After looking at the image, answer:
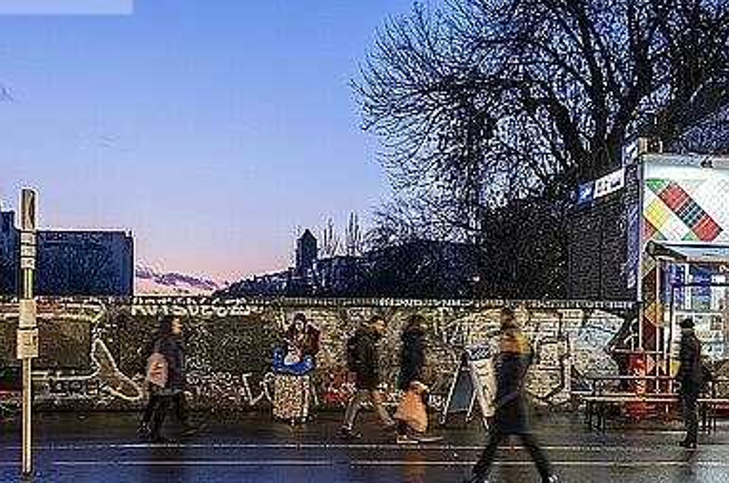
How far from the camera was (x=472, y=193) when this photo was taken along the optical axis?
37977 millimetres

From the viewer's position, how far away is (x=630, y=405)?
2140cm

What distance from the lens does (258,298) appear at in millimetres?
23530

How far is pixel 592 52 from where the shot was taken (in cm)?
3513

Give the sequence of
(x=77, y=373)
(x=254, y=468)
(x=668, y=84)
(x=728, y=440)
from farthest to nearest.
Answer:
(x=668, y=84) > (x=77, y=373) > (x=728, y=440) > (x=254, y=468)

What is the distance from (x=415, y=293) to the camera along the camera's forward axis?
5934 cm

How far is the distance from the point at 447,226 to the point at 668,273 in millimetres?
19001

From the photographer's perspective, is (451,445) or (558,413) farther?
(558,413)

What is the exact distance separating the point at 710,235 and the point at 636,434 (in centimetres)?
649

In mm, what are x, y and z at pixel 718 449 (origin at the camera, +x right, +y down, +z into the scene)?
(4830, 2839, 17208)

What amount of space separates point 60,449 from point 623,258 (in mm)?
13048

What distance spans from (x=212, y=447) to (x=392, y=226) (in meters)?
36.6

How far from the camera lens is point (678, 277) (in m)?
24.1

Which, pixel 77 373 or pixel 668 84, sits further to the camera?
pixel 668 84

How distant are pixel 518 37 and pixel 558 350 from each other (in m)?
12.2

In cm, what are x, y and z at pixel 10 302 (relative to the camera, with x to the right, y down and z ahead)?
(-623, 108, 2276)

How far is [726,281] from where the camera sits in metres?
23.1

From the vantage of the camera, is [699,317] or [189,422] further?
[699,317]

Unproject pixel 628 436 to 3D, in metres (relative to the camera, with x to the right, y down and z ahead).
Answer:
(3.94, 2.90, 18.86)

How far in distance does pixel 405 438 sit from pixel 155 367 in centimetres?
361

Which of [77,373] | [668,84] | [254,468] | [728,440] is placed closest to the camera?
[254,468]

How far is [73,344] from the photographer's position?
898 inches

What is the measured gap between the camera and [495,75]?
3368 cm
